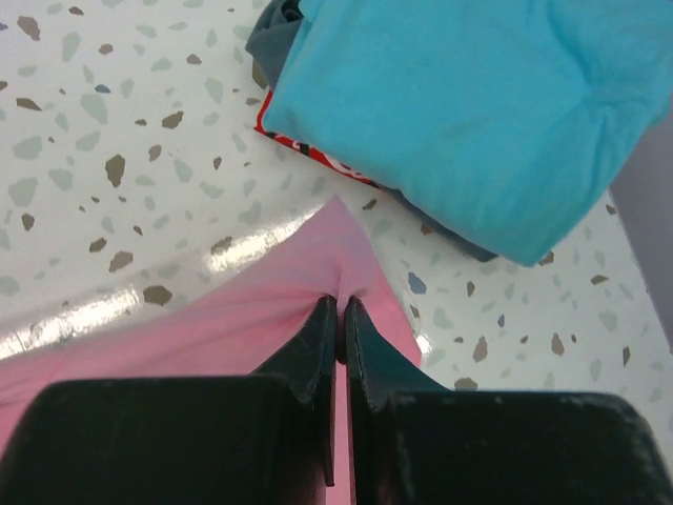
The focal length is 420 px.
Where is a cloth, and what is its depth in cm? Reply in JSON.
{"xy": [519, 104], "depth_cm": 25.4}
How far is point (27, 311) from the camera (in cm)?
30.4
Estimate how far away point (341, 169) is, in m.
0.328
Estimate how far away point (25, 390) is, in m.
0.286
